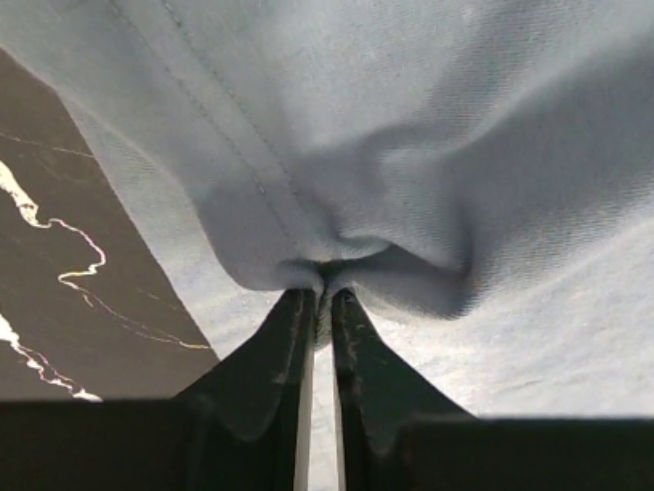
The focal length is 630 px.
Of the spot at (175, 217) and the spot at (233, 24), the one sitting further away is the spot at (175, 217).
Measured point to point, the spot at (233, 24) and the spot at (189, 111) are 0.02 metres apart.
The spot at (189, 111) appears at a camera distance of 0.12 metres.
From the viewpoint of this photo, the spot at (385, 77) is 0.12 metres away.
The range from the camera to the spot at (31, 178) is 0.15 metres.
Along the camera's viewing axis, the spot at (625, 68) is 0.12 metres out.
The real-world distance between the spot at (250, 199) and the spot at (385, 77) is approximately 0.04 metres.
